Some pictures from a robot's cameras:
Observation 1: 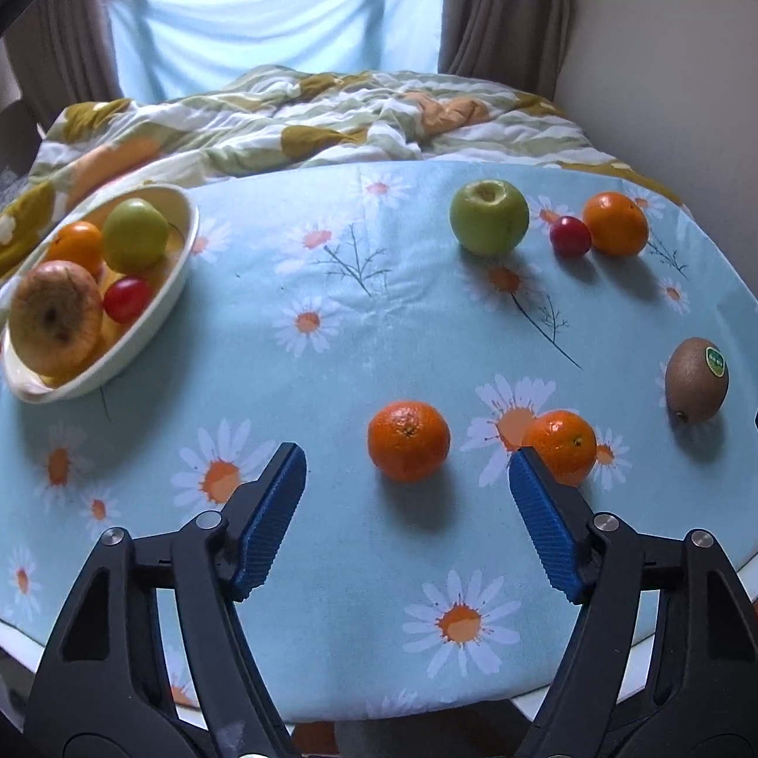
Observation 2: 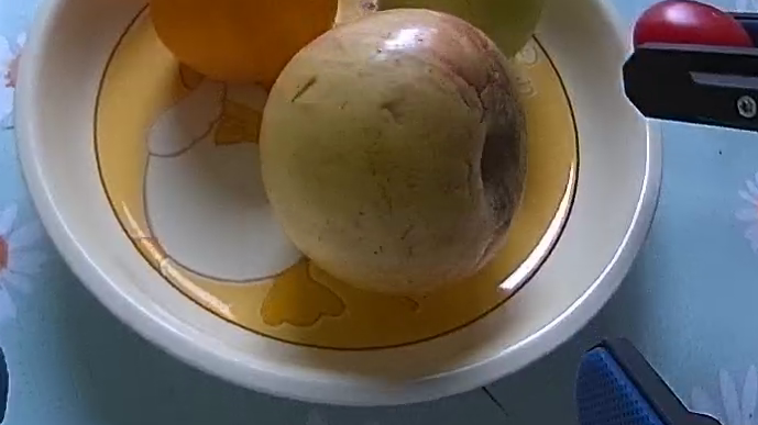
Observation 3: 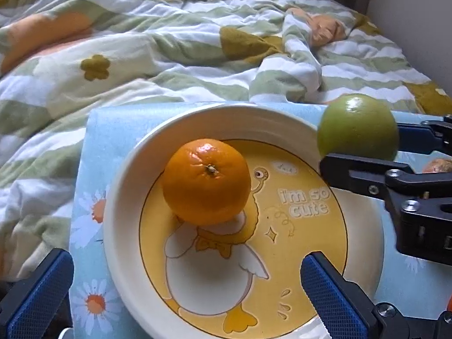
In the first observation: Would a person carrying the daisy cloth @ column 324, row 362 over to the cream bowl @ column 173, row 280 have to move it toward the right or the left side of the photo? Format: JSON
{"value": "left"}
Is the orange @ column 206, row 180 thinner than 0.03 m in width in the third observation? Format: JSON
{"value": false}
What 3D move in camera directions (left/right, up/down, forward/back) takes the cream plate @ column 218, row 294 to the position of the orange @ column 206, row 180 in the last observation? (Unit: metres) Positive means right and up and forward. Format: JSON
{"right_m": -0.009, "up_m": 0.077, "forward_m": -0.007}
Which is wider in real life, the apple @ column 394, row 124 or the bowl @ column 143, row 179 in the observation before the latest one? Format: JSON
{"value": "bowl"}
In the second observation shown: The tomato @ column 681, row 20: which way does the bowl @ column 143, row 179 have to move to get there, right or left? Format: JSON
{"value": "right"}
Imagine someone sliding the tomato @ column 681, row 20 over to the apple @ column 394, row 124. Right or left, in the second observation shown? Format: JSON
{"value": "left"}
